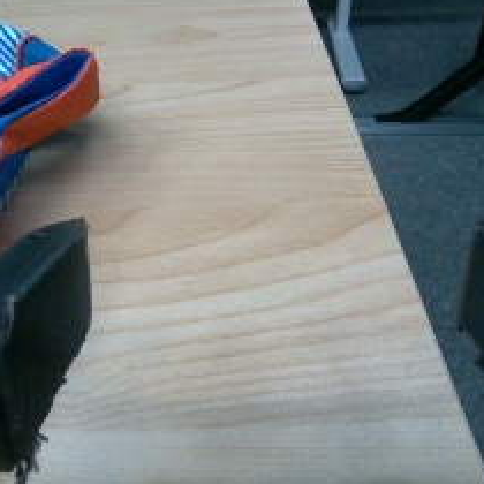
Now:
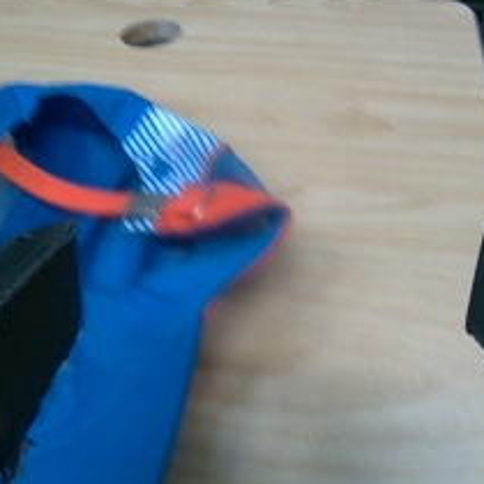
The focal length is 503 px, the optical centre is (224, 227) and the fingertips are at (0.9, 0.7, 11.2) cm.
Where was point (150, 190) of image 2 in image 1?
out of view
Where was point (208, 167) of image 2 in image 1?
[17, 59]
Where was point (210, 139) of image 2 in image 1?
[17, 32]
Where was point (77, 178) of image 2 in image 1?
out of view
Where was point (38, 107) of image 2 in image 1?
out of view
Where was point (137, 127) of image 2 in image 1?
out of view
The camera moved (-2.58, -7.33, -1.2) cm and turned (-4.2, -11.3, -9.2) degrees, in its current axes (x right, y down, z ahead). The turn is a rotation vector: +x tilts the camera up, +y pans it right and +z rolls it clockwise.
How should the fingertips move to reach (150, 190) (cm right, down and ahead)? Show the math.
Match in image 1: out of view, so can't triangulate
Estimated depth ≈ 24.7 cm
Right of the camera = (x - centre x) · depth / focal length = (150 - 224) · 24.7 / 503 = -3.6 cm
Down from the camera = (y - centre y) · depth / focal length = (190 - 227) · 24.7 / 503 = -1.8 cm
From the fingertips = (right, down, depth) - fingertips = (-3.6, -1.8, 24.7) - (0.9, 0.7, 11.2) = (-4.5, -2.5, 13.5) cm
Would closing now pinch that exact spot? no
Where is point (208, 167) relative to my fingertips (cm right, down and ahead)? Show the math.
Match in image 1: (17, 59)
Lens distortion: small
Corrected for the turn = (17, 59) rotated by (4.2, 11.3, 9.2) degrees = (152, 5)
Shift in y = 5 - 167 = -162 px
Pixels from centre = 5 - 227 = -222 px
Depth = (focal length · move down - pixels from centre · move ahead) / shift = (503 · (-7.33) - (-222) · (-1.2)) / (-162) = (-3686.99 - 266.4) / (-162) = -3953.39 / (-162) = 24.4 cm
Right of the camera = (x - centre x) · depth / focal length = (208 - 224) · 24.4 / 503 = -0.8 cm
Down from the camera = (y - centre y) · depth / focal length = (167 - 227) · 24.4 / 503 = -2.9 cm
From the fingertips = (right, down, depth) - fingertips = (-0.8, -2.9, 24.4) - (0.9, 0.7, 11.2) = (-1.7, -3.6, 13.2) cm
Would closing now pinch that exact spot? no
